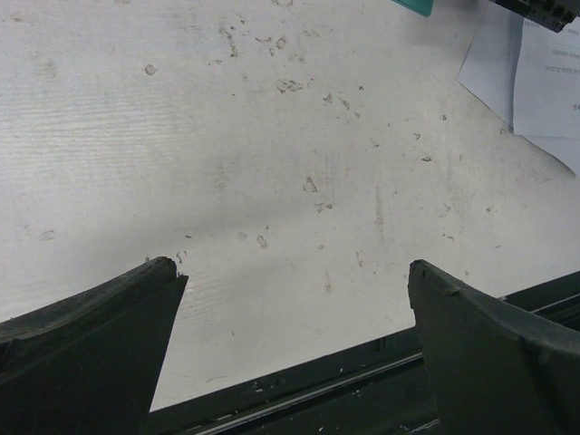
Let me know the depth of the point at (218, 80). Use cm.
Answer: 28.6cm
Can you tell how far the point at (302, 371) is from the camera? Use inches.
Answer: 12.9in
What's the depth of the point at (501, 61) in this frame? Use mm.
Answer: 388mm
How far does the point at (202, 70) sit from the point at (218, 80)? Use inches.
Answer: 0.5in
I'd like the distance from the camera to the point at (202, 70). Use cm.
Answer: 28.2cm
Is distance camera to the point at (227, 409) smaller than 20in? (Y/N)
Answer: Y
